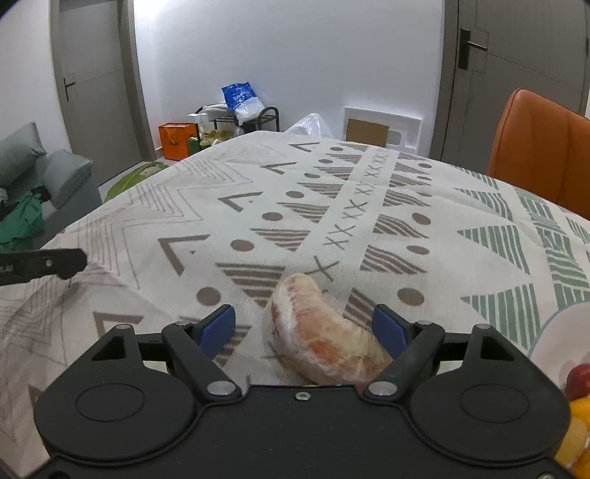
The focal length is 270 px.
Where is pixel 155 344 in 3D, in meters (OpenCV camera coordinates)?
(-0.050, 0.034, 0.078)

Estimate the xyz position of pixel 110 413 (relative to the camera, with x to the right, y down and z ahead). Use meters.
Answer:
(-0.041, 0.036, 0.039)

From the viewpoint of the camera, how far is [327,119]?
158.2 centimetres

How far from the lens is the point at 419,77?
1.178m

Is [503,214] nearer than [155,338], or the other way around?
[155,338]

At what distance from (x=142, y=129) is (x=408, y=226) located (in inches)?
105.41

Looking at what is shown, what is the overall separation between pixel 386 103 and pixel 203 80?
1.412 m

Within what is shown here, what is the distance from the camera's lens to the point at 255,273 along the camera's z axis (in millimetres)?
184

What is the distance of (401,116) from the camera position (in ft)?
4.398

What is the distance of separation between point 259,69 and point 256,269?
72.40 inches

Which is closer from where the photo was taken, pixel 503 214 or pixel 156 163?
pixel 503 214

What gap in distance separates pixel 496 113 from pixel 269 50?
141.2 centimetres

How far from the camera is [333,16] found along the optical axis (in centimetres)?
116.0

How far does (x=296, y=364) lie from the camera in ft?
0.428

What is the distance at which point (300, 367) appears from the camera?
0.423 feet

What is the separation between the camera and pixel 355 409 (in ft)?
0.164

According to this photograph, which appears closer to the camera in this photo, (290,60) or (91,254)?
(91,254)

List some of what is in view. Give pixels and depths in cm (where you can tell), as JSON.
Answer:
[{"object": "plastic-wrapped pomelo wedge", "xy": [325, 332], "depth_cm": 13.4}, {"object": "grey sofa", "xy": [44, 176]}, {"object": "red fruit", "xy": [579, 374]}, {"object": "white plate", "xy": [553, 332]}]
